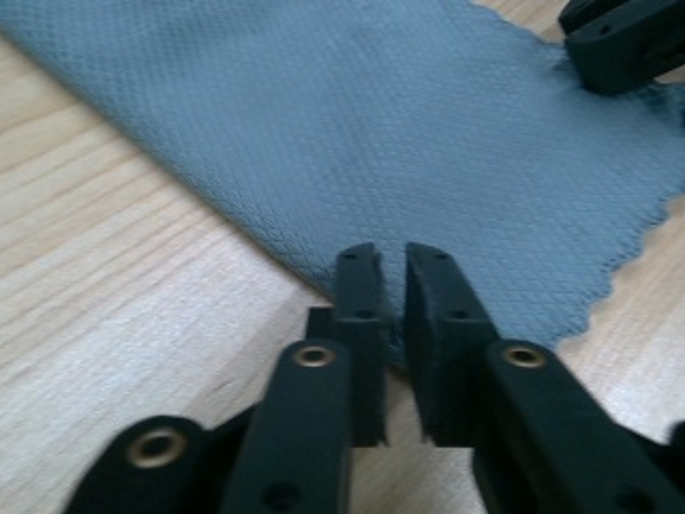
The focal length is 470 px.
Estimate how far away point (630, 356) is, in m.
0.112
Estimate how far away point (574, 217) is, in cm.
11.1
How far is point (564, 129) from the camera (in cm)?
12.9
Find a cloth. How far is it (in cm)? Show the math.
Position in the image: (373, 127)
Opposite edges: (11, 39), (660, 221)
Span in the image = √((660 - 11)² + (221 - 39)²) = 674 px
Real span ≈ 19.5 cm
Depth = focal length · real span / span in the image = 470 · 19.5 / 674 = 13.6 cm
